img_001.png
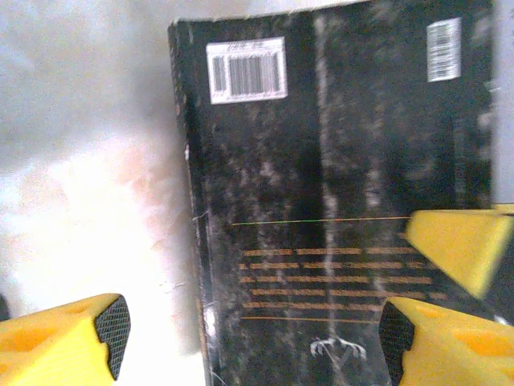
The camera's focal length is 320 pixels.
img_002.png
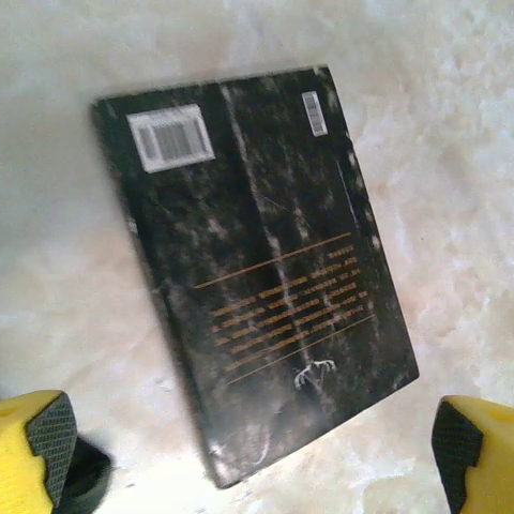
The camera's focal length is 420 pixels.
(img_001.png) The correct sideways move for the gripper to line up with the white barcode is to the right.
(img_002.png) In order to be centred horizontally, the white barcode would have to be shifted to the right.
